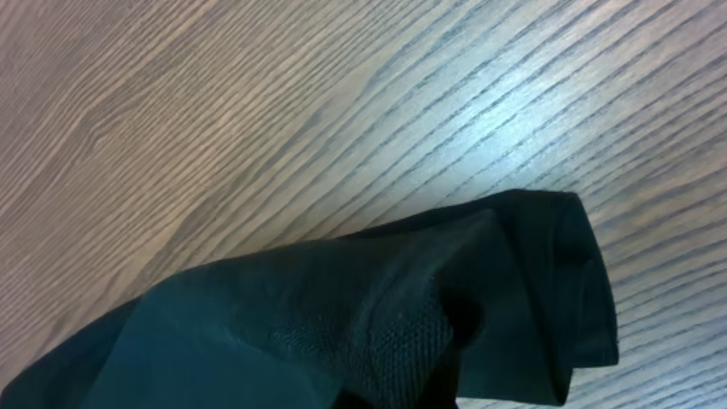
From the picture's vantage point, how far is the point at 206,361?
29.0 centimetres

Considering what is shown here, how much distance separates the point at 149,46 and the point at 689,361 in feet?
1.138

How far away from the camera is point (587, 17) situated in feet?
0.658

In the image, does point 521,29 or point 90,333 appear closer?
point 521,29

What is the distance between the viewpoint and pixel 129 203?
0.322 meters

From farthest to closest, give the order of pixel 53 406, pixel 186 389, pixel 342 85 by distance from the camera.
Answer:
1. pixel 53 406
2. pixel 186 389
3. pixel 342 85

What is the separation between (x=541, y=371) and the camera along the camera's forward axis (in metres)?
0.210

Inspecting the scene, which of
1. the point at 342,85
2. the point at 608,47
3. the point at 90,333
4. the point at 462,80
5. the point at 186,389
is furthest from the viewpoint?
the point at 90,333

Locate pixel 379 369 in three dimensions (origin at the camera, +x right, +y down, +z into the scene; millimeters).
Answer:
(3, 29, 80)

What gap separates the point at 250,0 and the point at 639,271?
0.821 feet

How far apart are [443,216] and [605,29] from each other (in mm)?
113

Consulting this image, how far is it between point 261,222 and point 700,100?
0.759ft

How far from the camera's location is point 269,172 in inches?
10.85

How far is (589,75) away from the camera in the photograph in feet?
0.664

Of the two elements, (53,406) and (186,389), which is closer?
(186,389)

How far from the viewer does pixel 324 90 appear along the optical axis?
0.256 m

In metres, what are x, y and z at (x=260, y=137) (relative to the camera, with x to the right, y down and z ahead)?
(-0.060, -0.039, 0.276)

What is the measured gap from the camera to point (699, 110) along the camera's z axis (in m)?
0.186

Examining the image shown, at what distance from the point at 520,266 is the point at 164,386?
0.245m

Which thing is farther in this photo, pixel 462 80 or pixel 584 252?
pixel 462 80

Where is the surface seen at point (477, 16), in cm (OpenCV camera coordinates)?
(5.5, -9.1, 22.0)

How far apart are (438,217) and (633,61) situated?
0.114m

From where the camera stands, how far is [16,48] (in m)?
0.352
